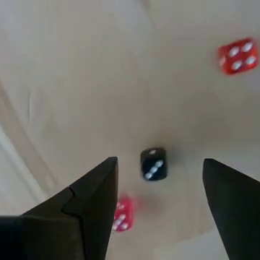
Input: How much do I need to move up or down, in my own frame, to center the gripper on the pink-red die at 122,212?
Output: 0.035 m down in the wrist view.
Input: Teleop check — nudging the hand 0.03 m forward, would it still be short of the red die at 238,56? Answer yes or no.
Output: no
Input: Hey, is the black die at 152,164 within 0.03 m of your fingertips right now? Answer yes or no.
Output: yes
